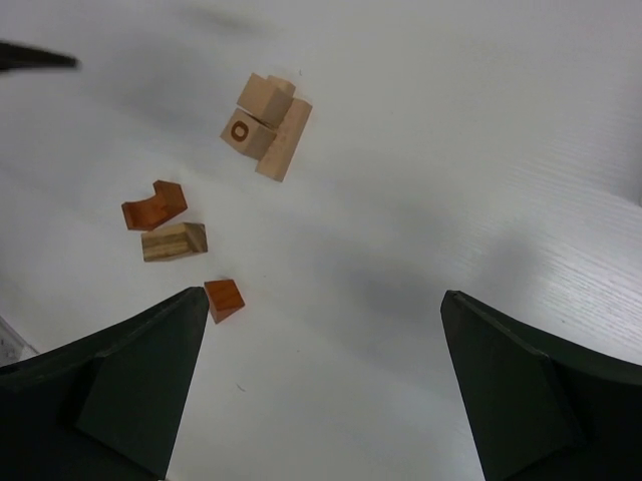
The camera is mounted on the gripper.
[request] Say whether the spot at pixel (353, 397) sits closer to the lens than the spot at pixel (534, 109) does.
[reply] no
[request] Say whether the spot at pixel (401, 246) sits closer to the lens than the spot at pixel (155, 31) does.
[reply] yes
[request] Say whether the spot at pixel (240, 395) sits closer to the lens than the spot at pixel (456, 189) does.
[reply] no
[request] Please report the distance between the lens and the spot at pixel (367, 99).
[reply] About 33.5 centimetres.
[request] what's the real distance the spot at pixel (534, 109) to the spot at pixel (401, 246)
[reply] They're about 13.8 centimetres apart.
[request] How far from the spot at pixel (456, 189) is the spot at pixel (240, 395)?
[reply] Looks like 27.4 centimetres.
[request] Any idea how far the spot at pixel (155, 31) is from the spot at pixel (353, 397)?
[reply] Roughly 44.0 centimetres.
